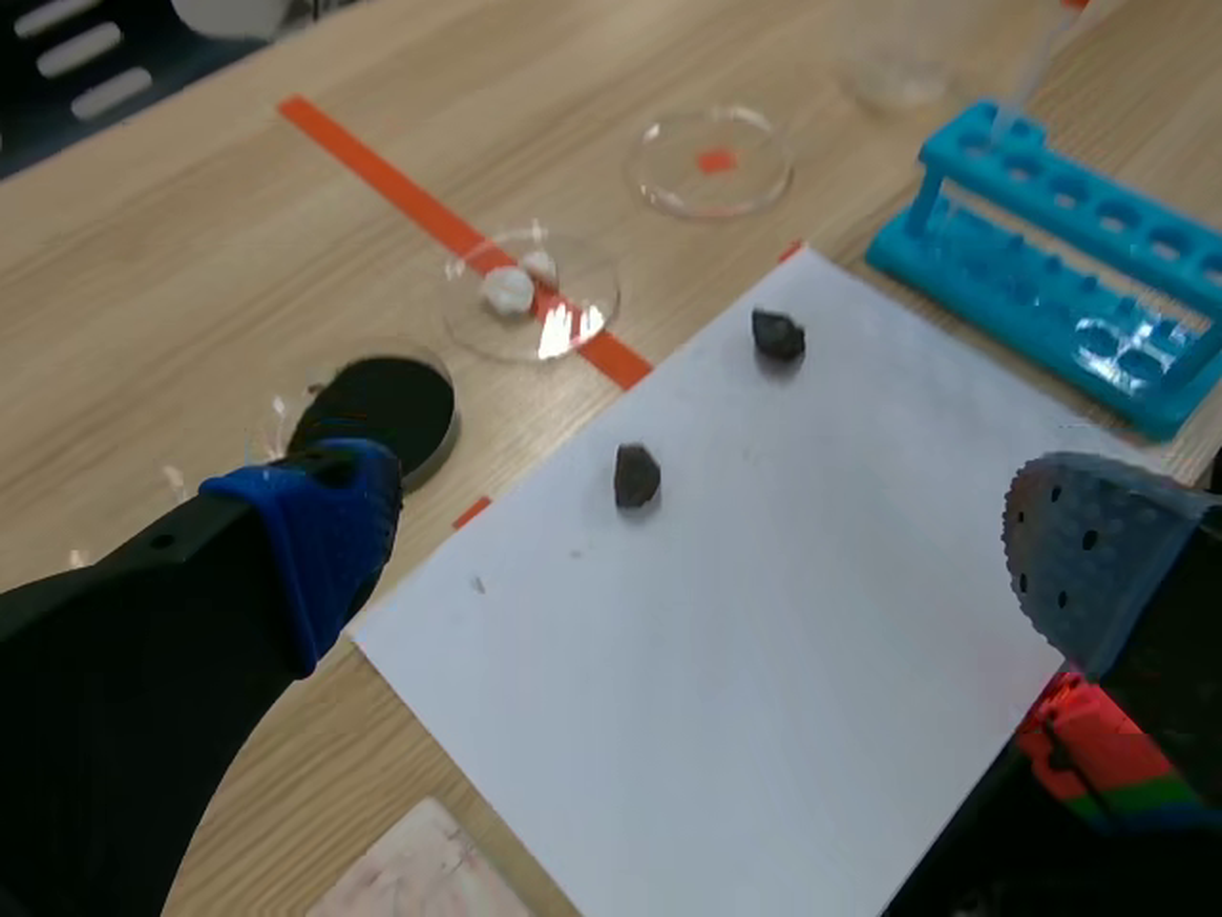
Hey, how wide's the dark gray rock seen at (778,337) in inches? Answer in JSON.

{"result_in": 1.0}

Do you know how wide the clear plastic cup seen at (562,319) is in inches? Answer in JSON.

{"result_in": 3.6}

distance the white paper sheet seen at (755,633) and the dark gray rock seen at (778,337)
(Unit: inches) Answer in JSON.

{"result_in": 5.5}

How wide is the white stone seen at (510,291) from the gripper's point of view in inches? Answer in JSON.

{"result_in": 1.0}

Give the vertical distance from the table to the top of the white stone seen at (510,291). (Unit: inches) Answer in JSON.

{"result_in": 0.6}

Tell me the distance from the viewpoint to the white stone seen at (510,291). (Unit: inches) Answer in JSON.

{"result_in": 14.6}

